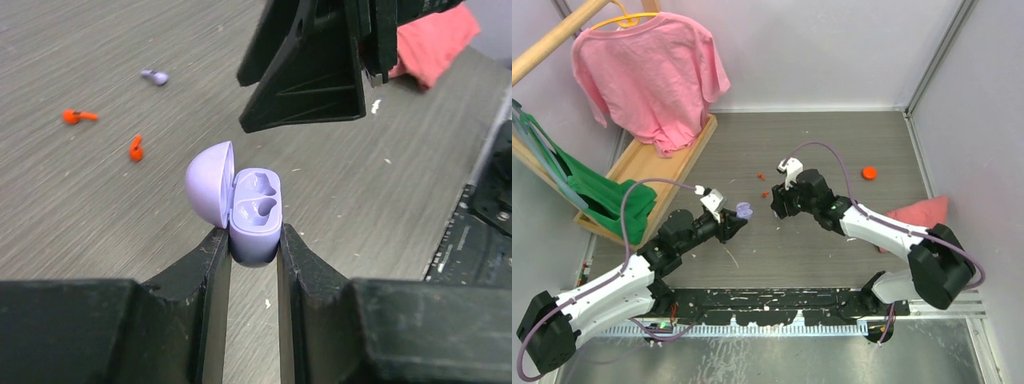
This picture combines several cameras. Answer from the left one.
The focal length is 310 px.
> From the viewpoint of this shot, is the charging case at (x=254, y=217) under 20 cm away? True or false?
true
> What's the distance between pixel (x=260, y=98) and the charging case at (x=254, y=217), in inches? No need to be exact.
4 in
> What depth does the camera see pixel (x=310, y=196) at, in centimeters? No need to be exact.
35 cm
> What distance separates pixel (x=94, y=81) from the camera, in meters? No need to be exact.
0.36 m
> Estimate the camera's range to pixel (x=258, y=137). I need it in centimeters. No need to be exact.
37 cm
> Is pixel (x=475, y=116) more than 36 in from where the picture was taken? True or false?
false
